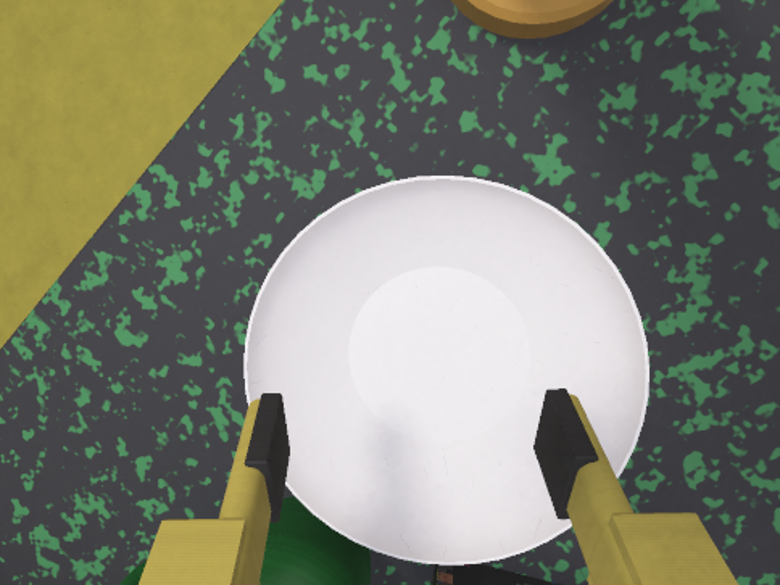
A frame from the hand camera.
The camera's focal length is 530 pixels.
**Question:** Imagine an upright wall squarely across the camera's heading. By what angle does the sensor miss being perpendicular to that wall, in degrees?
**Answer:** 10 degrees

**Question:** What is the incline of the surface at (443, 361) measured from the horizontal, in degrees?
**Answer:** 0 degrees

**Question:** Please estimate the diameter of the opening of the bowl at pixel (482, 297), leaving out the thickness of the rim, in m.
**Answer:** 0.16 m

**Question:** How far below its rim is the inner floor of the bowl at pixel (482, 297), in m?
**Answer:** 0.04 m

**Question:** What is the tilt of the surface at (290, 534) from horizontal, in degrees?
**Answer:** 86 degrees

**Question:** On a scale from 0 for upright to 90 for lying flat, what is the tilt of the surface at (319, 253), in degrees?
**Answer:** 39 degrees

